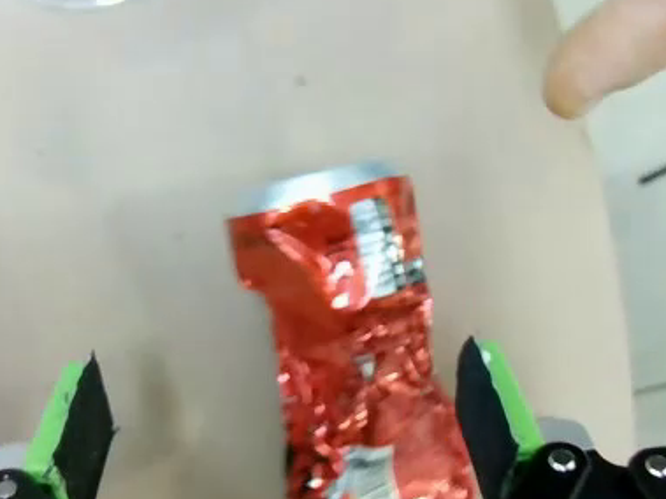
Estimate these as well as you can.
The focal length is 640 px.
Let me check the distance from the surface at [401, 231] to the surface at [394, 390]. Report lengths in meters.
Approx. 0.038 meters
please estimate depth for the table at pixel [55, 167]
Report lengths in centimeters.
Approx. 18.5 centimeters
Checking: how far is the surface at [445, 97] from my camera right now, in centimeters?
Approx. 20.2 centimeters
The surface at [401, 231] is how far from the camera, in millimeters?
Approx. 149 millimeters
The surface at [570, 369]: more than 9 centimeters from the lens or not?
Yes
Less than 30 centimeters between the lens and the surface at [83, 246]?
Yes
